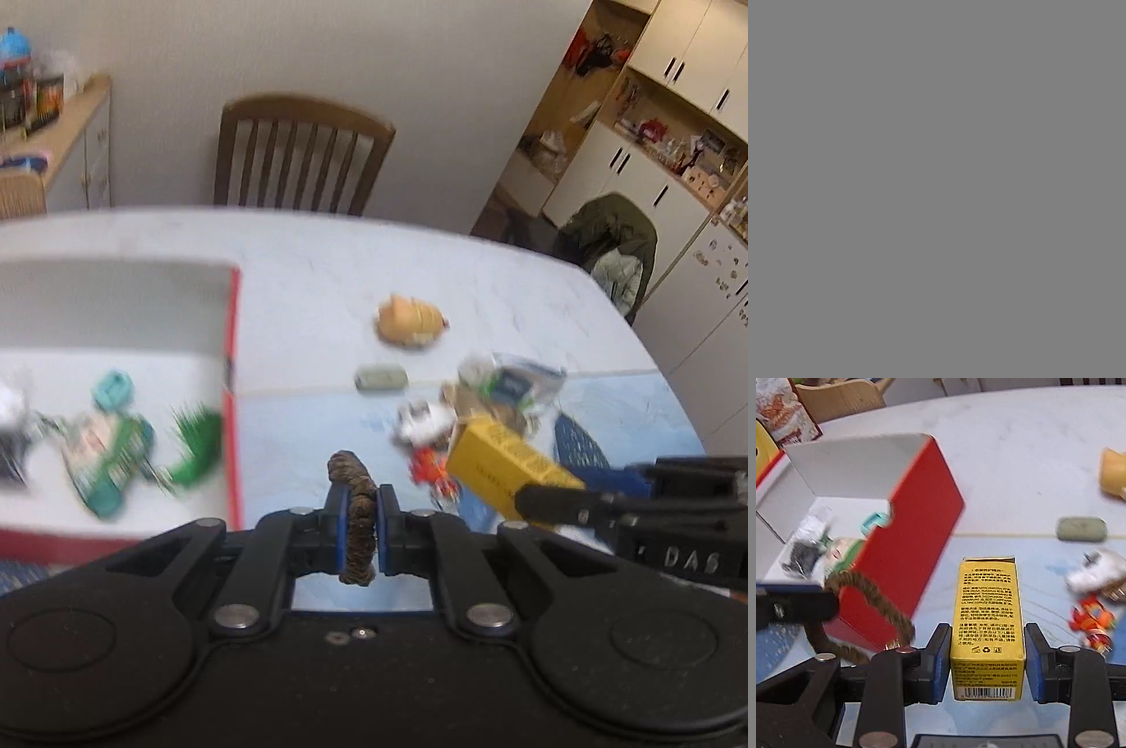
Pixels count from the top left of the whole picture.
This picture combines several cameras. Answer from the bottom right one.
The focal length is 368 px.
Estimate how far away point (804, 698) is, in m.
0.064
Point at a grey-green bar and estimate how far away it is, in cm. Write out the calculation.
Pixel: (1082, 529)
Edge pixels: (1055, 529), (1107, 529)
Span in pixels = 1107 - 1055 = 52 px
True span: about 5.1 cm
Depth = focal length * true span / span in pixels = 368 * 5.1 / 52 = 36.1 cm
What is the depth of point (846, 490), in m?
0.485
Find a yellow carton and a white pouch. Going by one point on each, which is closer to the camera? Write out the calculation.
Yellow carton: pixel (988, 625), depth: about 12.8 cm
White pouch: pixel (1099, 573), depth: about 29.2 cm
Comparison: 12.8 < 29.2
Answer: yellow carton
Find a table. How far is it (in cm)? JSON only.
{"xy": [1040, 438], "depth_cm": 46.8}
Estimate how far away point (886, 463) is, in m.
0.408
